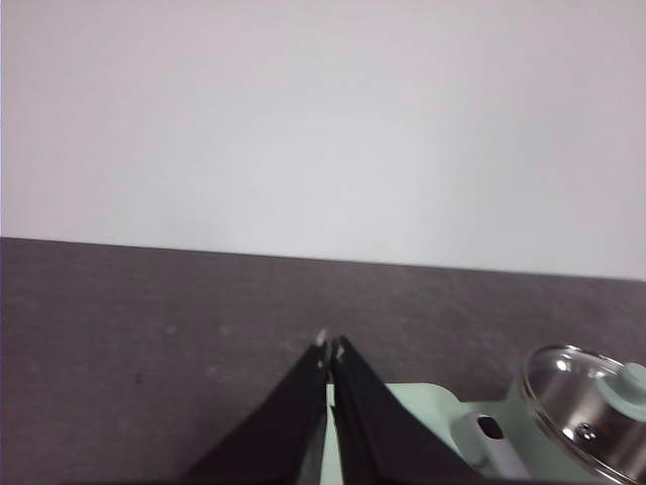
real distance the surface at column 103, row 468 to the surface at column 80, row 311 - 9 in
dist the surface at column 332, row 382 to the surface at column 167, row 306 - 21 in
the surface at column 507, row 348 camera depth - 27 in
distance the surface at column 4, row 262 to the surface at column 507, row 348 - 28 in
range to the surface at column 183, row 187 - 27 in
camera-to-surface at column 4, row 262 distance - 24 in
